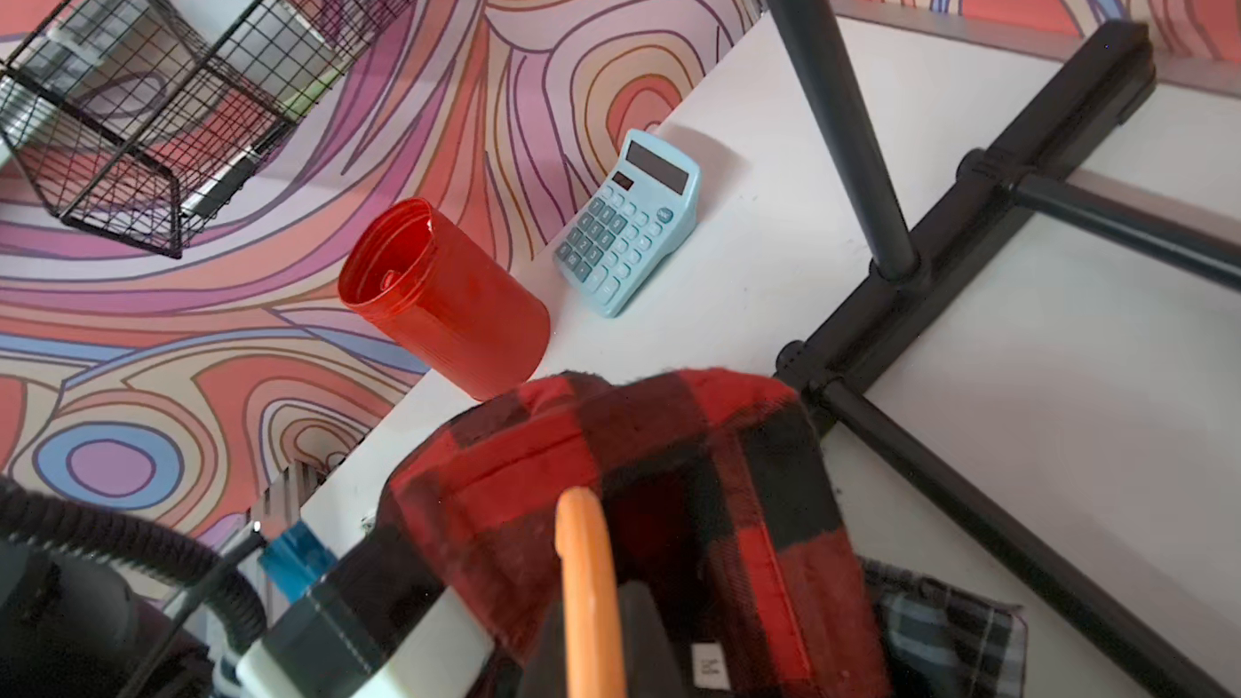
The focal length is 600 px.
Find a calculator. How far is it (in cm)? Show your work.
Pixel: (634, 222)
Edges: (586, 297), (679, 151)
Apparent size = √((679 − 586)² + (297 − 151)²) = 173 px
Actual size ≈ 14.4 cm
Depth = focal length × actual size / apparent size = 600 × 14.4 / 173 = 49.9 cm
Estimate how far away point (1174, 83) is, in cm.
36.3
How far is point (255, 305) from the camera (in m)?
0.584
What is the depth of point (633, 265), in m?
0.511
